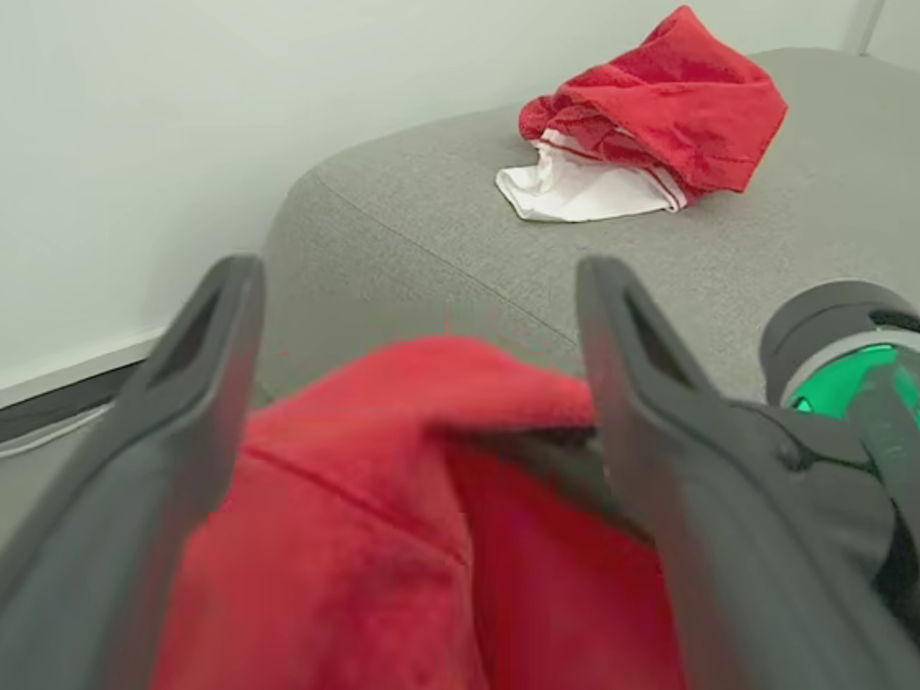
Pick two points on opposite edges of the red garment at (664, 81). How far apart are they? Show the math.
Actual span ~ 11.4 cm
Edges: (631, 167), (692, 13)
Span in pixels = sqrt((692 - 631)**2 + (167 - 13)**2) = 166 px
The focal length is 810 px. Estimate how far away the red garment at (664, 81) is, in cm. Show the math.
Depth = focal length * actual span / span in pixels = 810 * 11.4 / 166 = 55.6 cm
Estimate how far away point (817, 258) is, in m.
0.506
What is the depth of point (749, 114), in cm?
51.3
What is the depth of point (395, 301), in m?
0.537
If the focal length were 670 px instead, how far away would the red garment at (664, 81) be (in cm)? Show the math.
Depth = focal length * actual span / span in pixels = 670 * 11.4 / 166 = 46.0 cm
